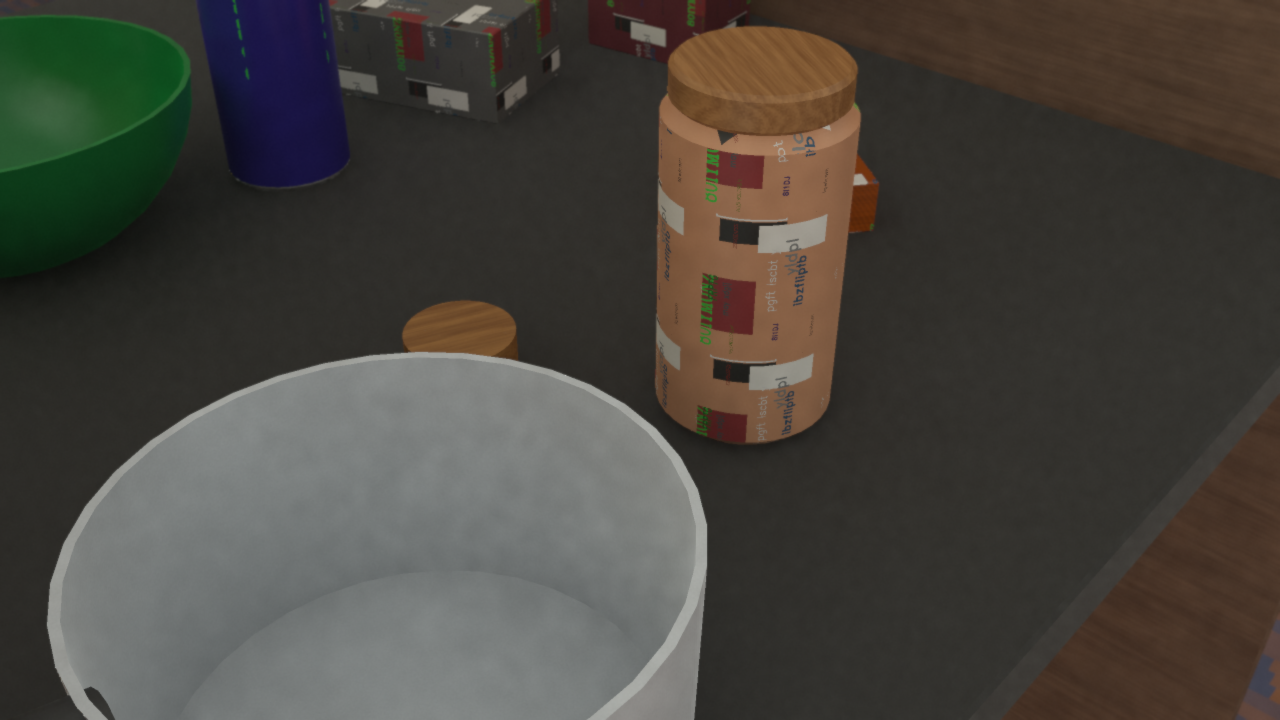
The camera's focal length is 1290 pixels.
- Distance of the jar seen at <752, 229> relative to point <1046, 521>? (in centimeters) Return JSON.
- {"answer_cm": 16}
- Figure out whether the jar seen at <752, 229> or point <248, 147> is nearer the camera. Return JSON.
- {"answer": "jar seen at <752, 229>"}
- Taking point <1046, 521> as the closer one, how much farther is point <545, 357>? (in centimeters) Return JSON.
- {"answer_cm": 9}
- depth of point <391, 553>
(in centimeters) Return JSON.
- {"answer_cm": 45}
